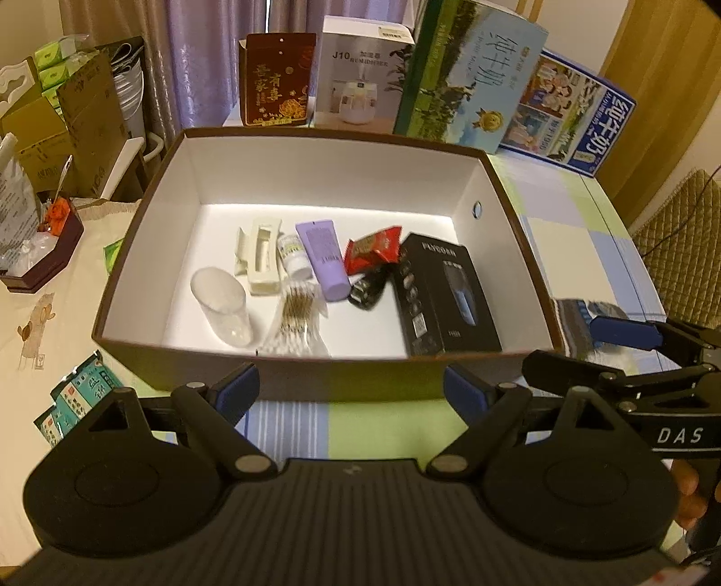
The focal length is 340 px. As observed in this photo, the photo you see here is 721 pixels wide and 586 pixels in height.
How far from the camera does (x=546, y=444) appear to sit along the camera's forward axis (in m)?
0.059

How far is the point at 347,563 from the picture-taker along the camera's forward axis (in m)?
0.037

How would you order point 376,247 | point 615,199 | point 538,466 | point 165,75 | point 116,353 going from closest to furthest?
point 538,466
point 116,353
point 376,247
point 615,199
point 165,75

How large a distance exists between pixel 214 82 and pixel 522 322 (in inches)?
59.62

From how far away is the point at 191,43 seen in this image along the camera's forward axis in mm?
1000

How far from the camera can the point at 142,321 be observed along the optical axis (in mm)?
241

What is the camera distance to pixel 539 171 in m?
0.552

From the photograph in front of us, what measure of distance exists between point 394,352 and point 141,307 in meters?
0.236

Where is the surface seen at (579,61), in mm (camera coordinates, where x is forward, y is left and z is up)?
(518, -535, 527)

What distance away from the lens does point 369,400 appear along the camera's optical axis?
0.279m

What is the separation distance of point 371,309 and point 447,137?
35.9cm

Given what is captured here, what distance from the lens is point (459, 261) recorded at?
0.330 m

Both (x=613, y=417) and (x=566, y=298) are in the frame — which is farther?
(x=566, y=298)

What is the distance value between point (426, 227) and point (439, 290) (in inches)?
5.71

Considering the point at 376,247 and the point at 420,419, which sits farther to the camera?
the point at 376,247

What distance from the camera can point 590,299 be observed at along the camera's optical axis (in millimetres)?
395

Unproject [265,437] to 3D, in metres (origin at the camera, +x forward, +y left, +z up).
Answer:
(0.259, 0.074, -0.128)

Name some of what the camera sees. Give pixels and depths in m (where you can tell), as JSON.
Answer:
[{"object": "small white bottle", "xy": [295, 259], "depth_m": 0.334}, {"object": "purple tube", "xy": [324, 257], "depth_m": 0.340}, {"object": "red gift box", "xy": [275, 86], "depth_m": 0.432}, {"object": "cream holder", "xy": [263, 255], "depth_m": 0.335}, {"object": "clear cup", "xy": [223, 307]}, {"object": "red snack packet", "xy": [373, 246], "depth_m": 0.335}]
